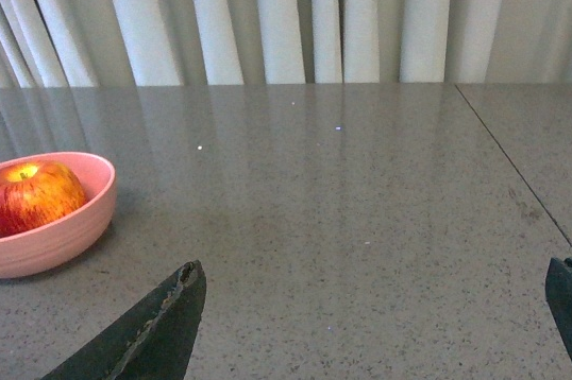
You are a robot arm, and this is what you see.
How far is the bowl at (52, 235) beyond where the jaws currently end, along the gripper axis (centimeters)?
16.3 cm
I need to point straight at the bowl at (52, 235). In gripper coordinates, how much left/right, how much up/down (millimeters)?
Left 207 mm and down 119 mm
